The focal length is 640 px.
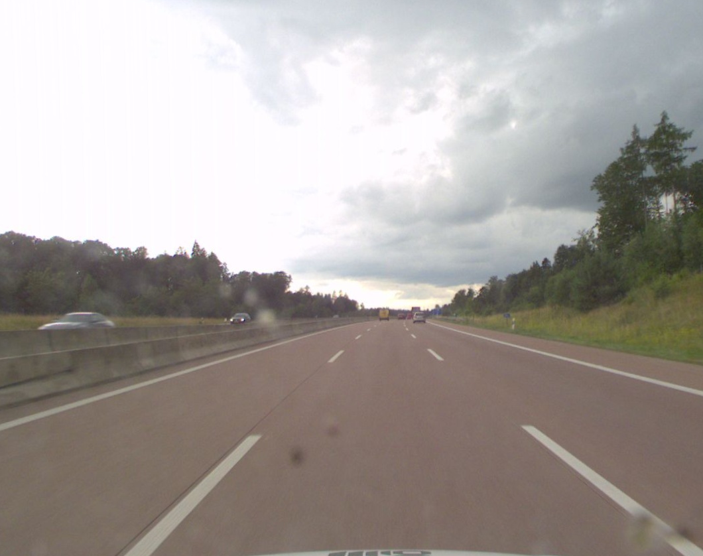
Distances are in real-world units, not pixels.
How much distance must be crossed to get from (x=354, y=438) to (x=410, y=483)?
2093mm

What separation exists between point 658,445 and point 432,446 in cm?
252

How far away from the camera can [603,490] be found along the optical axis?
5.23 meters

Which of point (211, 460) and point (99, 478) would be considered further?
point (211, 460)

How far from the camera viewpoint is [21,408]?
10.8 metres

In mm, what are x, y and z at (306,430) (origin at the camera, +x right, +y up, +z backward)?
(-569, -1963, -8271)

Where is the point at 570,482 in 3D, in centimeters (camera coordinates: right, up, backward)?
(193, -176, -550)

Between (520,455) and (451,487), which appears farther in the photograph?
(520,455)

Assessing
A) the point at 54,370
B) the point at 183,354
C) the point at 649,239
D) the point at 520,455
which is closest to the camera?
the point at 520,455

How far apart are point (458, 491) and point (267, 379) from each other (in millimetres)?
10015

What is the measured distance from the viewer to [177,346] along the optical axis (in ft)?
66.4

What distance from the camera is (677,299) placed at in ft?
109

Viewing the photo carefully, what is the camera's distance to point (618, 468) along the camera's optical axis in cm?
597

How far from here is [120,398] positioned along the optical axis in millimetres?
11757

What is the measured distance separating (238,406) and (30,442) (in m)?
3.39

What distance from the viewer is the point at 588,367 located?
54.7 feet

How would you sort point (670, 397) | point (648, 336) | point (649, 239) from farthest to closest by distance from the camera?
point (649, 239) > point (648, 336) > point (670, 397)

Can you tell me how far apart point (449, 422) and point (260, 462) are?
304cm

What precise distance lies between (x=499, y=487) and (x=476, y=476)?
1.50 ft

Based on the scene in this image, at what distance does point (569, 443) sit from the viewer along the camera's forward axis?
712cm

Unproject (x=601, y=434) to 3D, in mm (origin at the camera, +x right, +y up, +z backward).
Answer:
(3011, -1864, -7545)

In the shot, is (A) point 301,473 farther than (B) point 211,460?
No

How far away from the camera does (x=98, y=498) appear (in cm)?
535
